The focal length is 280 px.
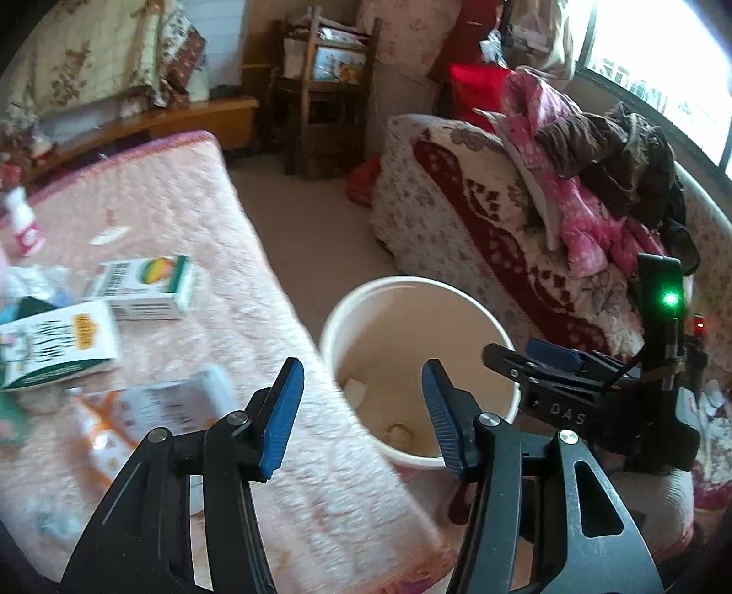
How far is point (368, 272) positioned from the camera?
952 millimetres

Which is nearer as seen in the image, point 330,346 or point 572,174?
point 330,346

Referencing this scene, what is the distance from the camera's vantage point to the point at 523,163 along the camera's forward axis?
50.6 centimetres

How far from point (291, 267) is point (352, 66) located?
1.061 meters

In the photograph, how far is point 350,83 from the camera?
110.3 cm

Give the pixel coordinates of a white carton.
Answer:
(55, 343)

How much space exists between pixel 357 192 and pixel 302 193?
260 millimetres

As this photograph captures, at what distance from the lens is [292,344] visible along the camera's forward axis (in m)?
0.211

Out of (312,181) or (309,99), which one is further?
(312,181)

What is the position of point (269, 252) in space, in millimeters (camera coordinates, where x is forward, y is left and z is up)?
(943, 328, 161)

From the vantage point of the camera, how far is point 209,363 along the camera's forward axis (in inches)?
7.21

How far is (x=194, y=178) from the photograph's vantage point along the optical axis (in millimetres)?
359

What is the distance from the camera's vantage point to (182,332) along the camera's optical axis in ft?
0.635

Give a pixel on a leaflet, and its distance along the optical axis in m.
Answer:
(156, 407), 0.118 m

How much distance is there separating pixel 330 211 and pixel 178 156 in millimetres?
783

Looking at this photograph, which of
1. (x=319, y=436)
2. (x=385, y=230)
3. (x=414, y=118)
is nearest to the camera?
(x=319, y=436)

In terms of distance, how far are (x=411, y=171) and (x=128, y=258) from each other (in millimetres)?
710

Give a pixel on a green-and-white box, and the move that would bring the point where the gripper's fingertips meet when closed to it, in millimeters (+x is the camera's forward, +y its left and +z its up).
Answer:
[147,286], offset (51, 176, 45)

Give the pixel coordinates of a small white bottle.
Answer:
(25,224)

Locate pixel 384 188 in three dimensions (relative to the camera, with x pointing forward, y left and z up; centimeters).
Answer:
(88.9, -7.2, 37.0)

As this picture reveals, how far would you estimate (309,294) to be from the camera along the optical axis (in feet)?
2.789
